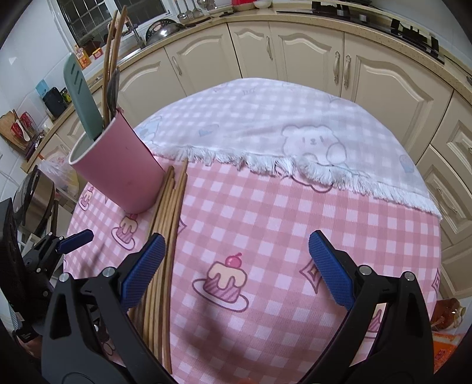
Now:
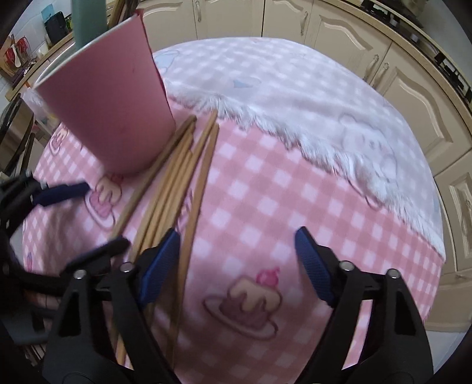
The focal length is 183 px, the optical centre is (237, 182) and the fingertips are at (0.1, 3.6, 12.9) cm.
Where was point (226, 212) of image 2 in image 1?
[201, 221]
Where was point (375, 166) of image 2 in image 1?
[319, 157]
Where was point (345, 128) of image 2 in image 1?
[287, 137]
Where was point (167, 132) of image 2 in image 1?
[160, 179]
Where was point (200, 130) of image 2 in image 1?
[178, 174]
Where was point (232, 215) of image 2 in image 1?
[205, 222]
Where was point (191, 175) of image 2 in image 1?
[176, 203]
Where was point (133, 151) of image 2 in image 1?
[139, 195]
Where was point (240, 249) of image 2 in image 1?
[212, 244]
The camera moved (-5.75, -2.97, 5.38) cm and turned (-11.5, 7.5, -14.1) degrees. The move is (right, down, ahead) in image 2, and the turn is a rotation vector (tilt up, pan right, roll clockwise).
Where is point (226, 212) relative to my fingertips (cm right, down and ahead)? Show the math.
Match in image 1: (201, 221)
Lens distortion: small
Corrected for the turn = (201, 221) rotated by (11.5, -7.5, 14.1) degrees = (172, 172)
Shift in x = 172 - 226 = -54 px
Pixels from centre = 172 - 237 = -65 px
Depth = (focal length * move right - pixels from centre * move ahead) / shift = (183 * (-5.75) - (-65) * 5.38) / (-54) = (-1052.25 - (-349.7)) / (-54) = -702.55 / (-54) = 13.0 cm
Right of the camera = (x - centre x) * depth / focal length = (226 - 237) * 13.0 / 183 = -0.8 cm
Down from the camera = (y - centre y) * depth / focal length = (212 - 182) * 13.0 / 183 = 2.1 cm
Offset = (right, down, depth) - fingertips = (-0.8, 2.1, 13.0) - (0.1, 3.6, 12.9) = (-0.9, -1.5, 0.1) cm
Between the fingers? maybe
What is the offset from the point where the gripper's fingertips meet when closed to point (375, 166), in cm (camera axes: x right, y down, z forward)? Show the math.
Match in image 1: (319, 157)
Lens distortion: too large to triangulate
Estimated depth ≈ 13.3 cm
Right of the camera ≈ 12.8 cm
Down from the camera ≈ -1.4 cm
Offset = (right, down, depth) - fingertips = (12.8, -1.4, 13.3) - (0.1, 3.6, 12.9) = (12.7, -5.0, 0.4) cm
Between the fingers? no
